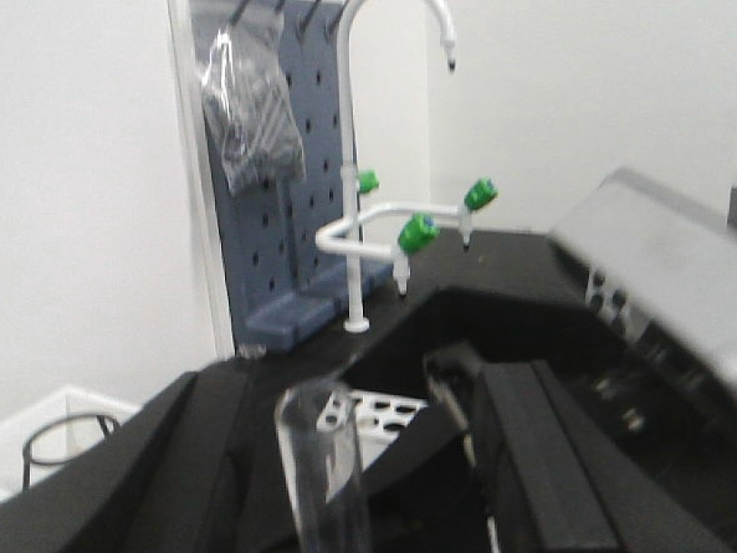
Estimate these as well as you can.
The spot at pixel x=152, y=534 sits 7.9 cm from the camera.
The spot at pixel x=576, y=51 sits 139.7 cm from the camera.
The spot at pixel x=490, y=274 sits 129.7 cm from the camera.
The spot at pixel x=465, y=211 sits 101.2 cm from the camera.
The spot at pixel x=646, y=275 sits 16.3 cm from the camera.
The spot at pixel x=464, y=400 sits 23.1 cm from the camera.
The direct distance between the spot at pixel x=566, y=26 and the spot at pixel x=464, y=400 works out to 137.5 cm.
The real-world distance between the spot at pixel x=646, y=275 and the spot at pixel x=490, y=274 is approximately 114.9 cm.
